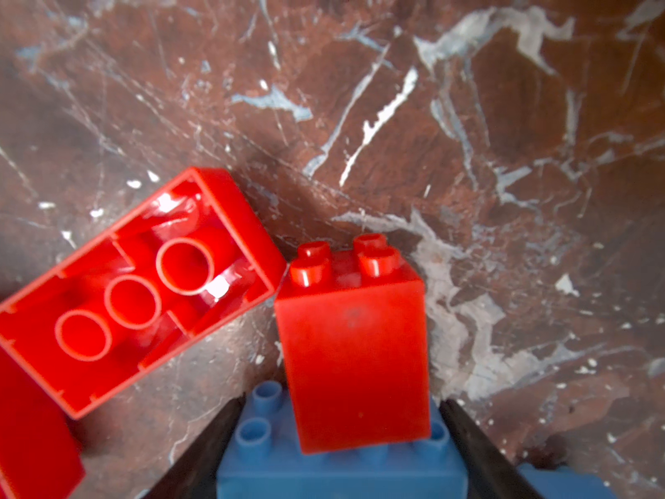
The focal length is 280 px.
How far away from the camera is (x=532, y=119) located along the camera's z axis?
8.0 cm

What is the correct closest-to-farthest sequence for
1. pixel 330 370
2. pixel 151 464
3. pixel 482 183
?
pixel 330 370 < pixel 482 183 < pixel 151 464

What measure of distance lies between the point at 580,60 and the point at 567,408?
11.0cm

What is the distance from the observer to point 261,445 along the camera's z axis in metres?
0.073

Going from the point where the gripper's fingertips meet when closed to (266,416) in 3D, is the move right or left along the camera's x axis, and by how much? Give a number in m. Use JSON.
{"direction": "left", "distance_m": 0.021}

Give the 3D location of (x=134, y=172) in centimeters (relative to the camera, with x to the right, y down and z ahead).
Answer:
(-5.7, -2.1, 8.3)

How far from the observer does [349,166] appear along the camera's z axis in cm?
8.3

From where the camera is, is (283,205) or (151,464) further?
(151,464)

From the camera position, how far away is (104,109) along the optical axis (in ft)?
0.259

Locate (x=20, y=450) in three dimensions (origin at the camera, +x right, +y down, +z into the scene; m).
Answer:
(-0.091, 0.055, 0.083)

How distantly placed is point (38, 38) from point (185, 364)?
95 mm

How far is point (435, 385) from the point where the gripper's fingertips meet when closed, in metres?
0.037

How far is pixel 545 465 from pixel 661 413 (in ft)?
0.153

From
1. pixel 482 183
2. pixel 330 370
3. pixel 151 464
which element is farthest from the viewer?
pixel 151 464

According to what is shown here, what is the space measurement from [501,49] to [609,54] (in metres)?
0.030

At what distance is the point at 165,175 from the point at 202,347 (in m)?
0.053

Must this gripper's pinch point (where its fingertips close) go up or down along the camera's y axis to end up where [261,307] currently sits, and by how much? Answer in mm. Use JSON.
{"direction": "up", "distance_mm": 33}

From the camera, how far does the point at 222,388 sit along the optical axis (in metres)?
0.100

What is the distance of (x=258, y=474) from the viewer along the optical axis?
70mm

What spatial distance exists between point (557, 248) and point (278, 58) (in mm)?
100

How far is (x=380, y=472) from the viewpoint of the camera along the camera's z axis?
0.228 ft

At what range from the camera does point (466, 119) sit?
0.080 m

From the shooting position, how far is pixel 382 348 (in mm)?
61

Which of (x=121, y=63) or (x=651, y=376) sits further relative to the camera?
(x=651, y=376)

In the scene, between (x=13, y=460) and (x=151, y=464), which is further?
(x=151, y=464)

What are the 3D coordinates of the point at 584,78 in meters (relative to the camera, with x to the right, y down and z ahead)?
(0.071, -0.045, 0.078)

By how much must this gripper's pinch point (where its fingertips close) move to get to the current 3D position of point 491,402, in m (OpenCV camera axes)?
(0.058, 0.002, 0.009)
